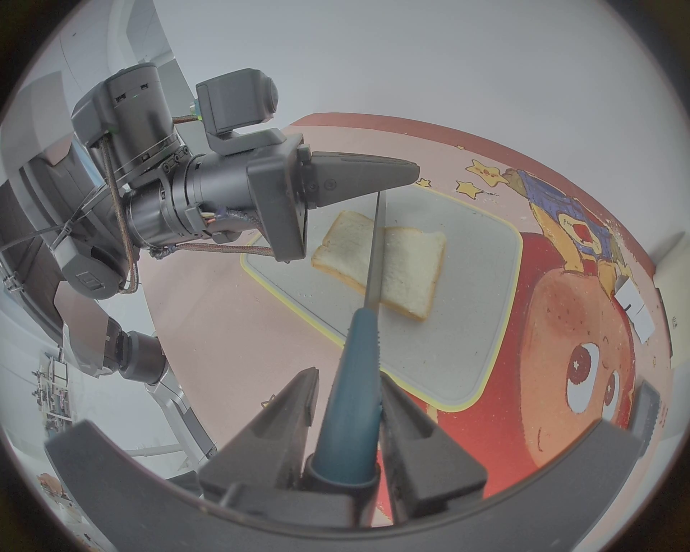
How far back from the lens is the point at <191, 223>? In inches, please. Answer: about 3.2 inches
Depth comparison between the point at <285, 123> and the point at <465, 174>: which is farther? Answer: the point at <285, 123>
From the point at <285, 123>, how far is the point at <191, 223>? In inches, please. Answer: about 27.2 inches
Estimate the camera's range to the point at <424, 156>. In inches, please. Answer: about 9.6 inches
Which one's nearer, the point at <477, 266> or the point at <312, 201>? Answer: the point at <312, 201>
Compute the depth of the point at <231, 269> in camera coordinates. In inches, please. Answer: about 7.6 inches
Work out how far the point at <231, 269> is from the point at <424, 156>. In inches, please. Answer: about 12.3 inches
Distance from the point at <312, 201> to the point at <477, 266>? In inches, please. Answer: about 5.9 inches
